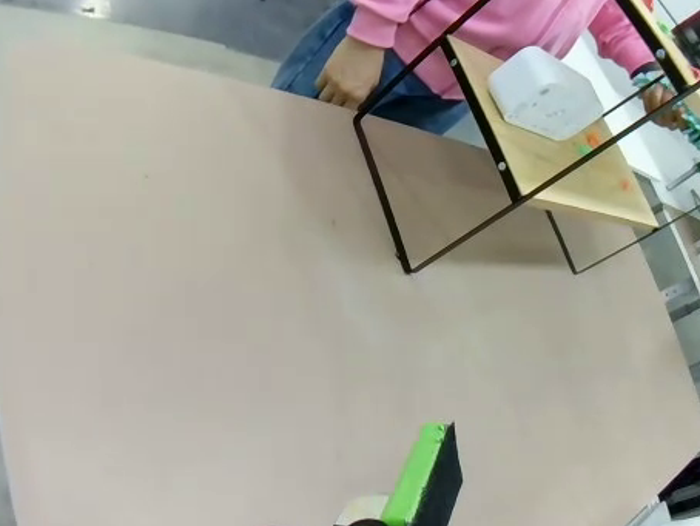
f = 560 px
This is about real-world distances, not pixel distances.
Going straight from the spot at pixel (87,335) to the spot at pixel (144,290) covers 77 mm.
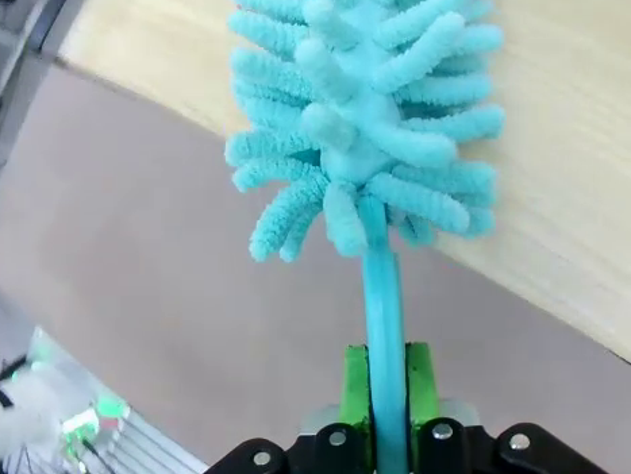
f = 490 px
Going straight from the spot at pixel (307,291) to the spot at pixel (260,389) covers 128 mm.
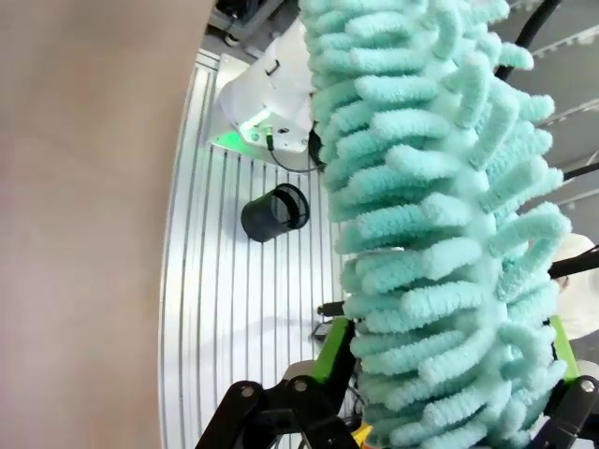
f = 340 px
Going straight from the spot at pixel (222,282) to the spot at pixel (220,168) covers 159 mm.
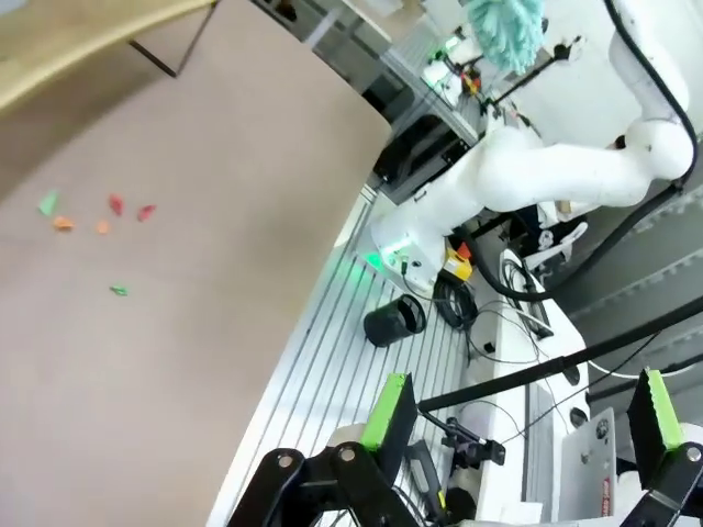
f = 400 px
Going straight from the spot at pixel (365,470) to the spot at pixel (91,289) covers 387 mm.
